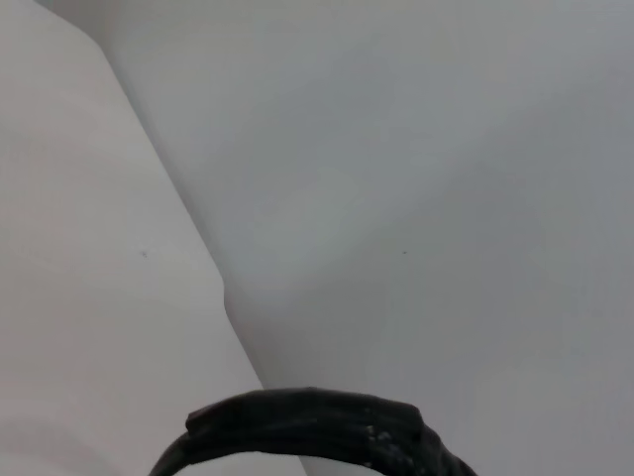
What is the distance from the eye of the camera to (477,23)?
51.7 centimetres

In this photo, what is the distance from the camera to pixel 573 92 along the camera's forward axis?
1.512 feet

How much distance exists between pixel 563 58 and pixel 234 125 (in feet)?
1.096

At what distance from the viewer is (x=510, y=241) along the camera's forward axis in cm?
46.1

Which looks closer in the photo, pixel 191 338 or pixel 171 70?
pixel 191 338

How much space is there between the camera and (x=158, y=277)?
0.504 metres

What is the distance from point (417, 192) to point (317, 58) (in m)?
0.191

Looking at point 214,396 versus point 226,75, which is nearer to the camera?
point 214,396

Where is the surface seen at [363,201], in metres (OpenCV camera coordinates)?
(0.035, -0.034, 0.540)

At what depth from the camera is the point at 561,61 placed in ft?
1.546

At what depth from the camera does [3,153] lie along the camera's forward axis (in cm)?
45.8

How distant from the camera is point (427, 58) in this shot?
0.537m

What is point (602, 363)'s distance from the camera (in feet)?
1.340

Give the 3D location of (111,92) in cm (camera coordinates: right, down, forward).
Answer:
(-25.3, -17.5, 72.2)

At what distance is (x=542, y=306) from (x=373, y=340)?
5.40 inches

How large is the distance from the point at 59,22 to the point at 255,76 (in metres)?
0.298

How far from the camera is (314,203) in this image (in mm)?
567

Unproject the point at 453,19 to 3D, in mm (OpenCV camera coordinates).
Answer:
(114, -193, 531)

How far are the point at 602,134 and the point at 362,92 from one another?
218 mm

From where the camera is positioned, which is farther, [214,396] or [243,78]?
[243,78]

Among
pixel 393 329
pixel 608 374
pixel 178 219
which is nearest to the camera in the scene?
pixel 608 374

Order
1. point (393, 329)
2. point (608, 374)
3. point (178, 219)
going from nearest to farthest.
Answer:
point (608, 374) → point (393, 329) → point (178, 219)

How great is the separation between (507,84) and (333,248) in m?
0.201
